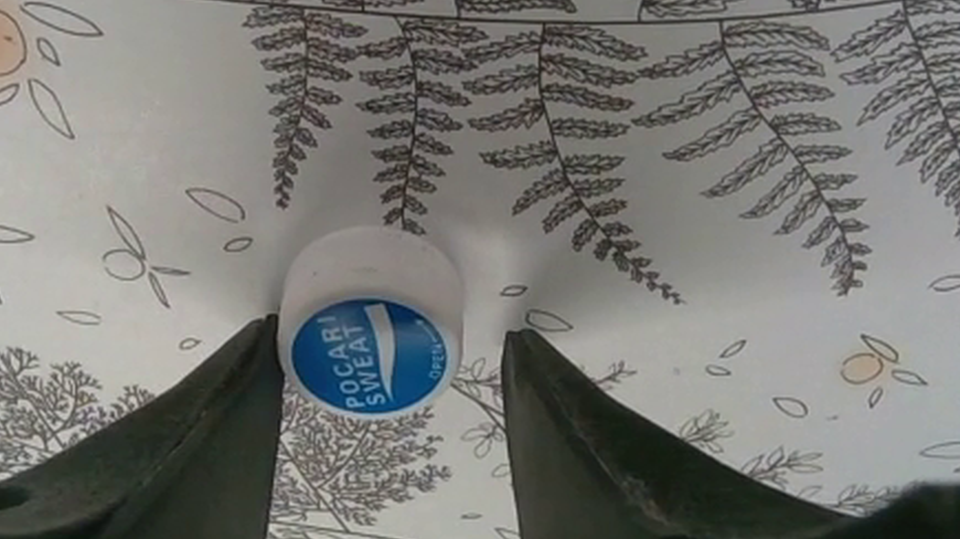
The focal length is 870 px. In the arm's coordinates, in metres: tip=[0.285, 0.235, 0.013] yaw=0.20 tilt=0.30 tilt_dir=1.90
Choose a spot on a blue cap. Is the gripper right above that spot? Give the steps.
Blue cap: pixel (371, 345)
Spot straight below the gripper: (391, 342)
Offset right in the picture ≈ -0.002 m
Offset up in the picture ≈ 0.010 m
Picture right, in the arm's axes = (cos(yaw), sin(yaw)) = (cos(0.20), sin(0.20)) = (0.980, 0.199)
Picture up, in the arm's axes = (-sin(yaw), cos(yaw)) = (-0.199, 0.980)
Move = offset right * picture right + offset up * picture up = -0.002 * (0.980, 0.199) + 0.010 * (-0.199, 0.980) = (-0.004, 0.009) m
Target = tip + move = (0.285, 0.235) + (-0.004, 0.009) = (0.281, 0.244) m
Length of the move = sqrt((-0.004)^2 + 0.009^2) = 0.010 m
Lined up (within 0.02 m)? 0.010 < 0.02, so yes
